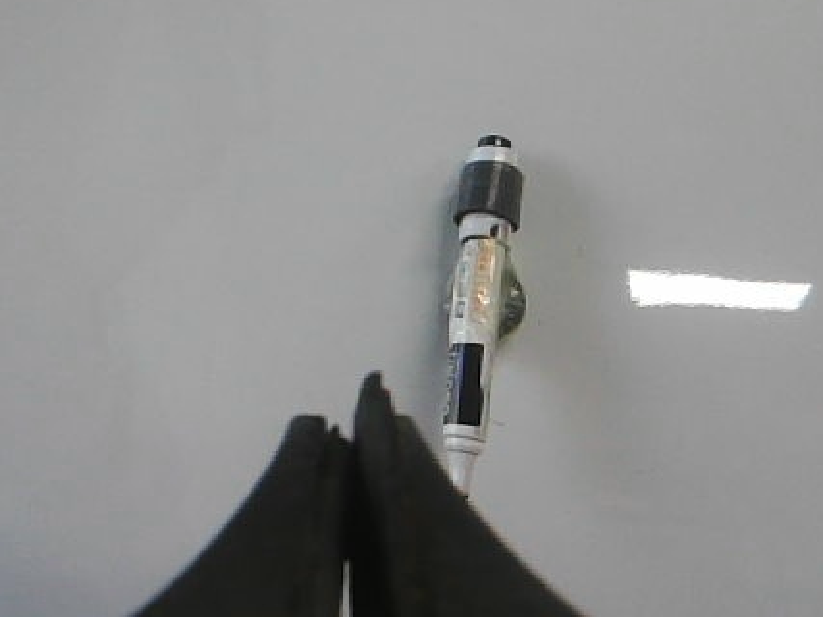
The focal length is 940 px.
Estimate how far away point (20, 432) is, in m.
0.37
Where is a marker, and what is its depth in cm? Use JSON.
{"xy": [477, 311], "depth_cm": 33.3}
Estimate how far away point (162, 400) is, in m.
0.36
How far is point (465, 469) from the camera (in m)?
0.33
